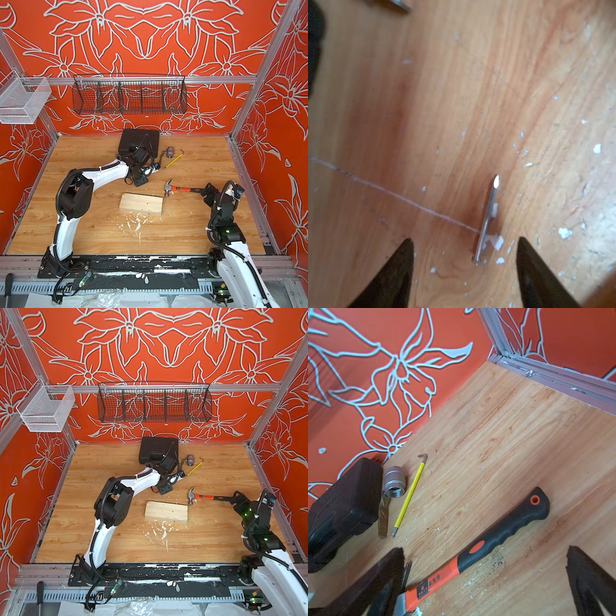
The real-world distance between the yellow hex key at column 410, row 498 and the spot at column 428, row 553 is approximately 13.8 centimetres.
The range offset of the yellow hex key at column 410, row 498 beyond the spot at column 611, row 474 is 22.6 centimetres.
The distance between the camera and the spot at column 569, row 555 comes out to 8.2 centimetres.
From the lens, the spot at column 428, row 553 is about 30.0 centimetres away.
In this photo, of the spot at column 506, row 433 and the spot at column 313, row 578, the more distant one is the spot at column 313, row 578.
